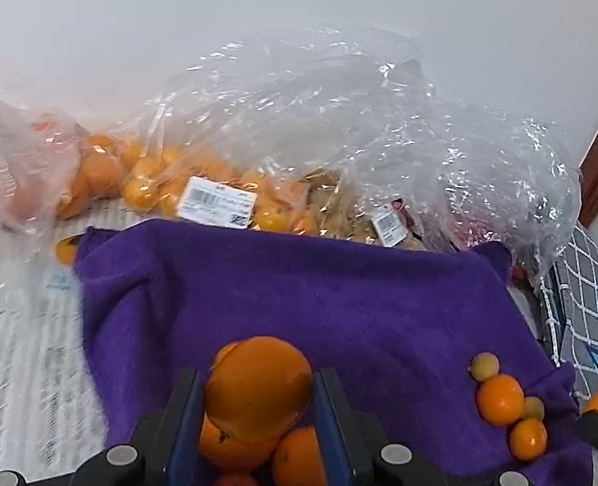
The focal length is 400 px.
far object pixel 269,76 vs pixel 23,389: pixel 269,76
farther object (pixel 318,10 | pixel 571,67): pixel 571,67
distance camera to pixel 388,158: 0.378 metres
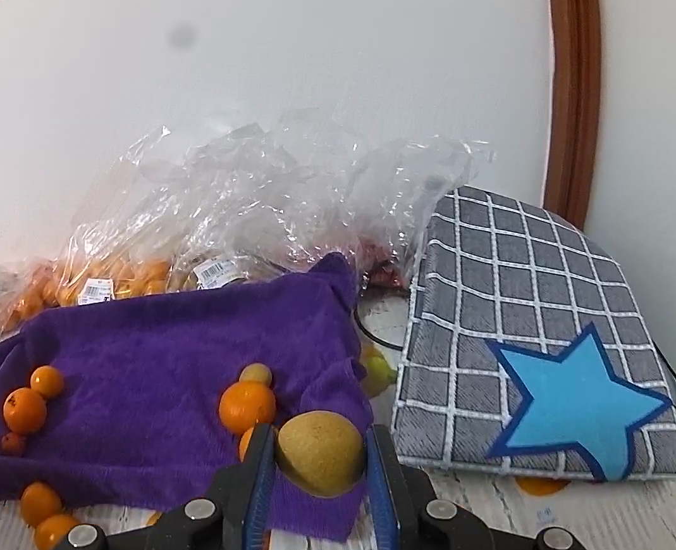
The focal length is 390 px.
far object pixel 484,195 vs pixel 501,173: pixel 501,173
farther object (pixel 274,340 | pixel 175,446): pixel 274,340
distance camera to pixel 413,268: 0.355 metres
